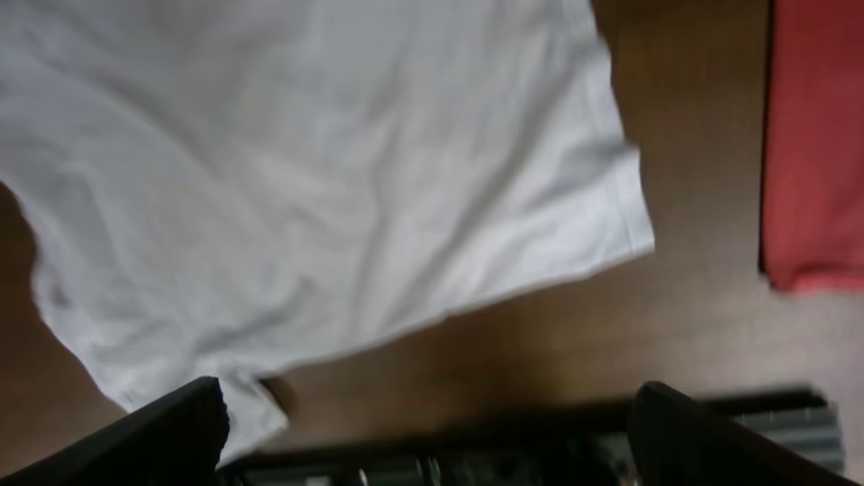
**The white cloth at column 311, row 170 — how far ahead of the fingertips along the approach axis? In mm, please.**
321 mm

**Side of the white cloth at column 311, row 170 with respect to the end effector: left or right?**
Left

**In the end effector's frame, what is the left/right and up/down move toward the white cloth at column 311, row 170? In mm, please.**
110 mm left, 37 mm down

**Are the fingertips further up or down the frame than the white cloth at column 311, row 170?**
Down

